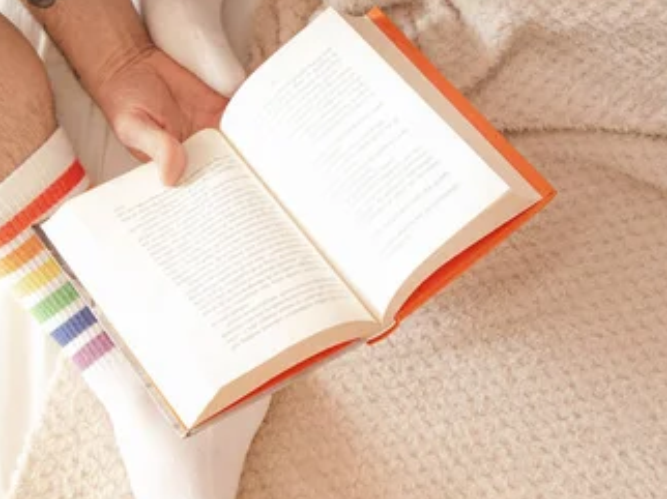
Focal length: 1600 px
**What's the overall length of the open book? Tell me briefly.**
10.2 inches or so.

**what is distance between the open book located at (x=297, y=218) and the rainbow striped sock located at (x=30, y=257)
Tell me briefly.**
Close to 7.8 inches.

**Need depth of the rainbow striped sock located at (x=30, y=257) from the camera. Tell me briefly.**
Somewhere near 41.3 inches.

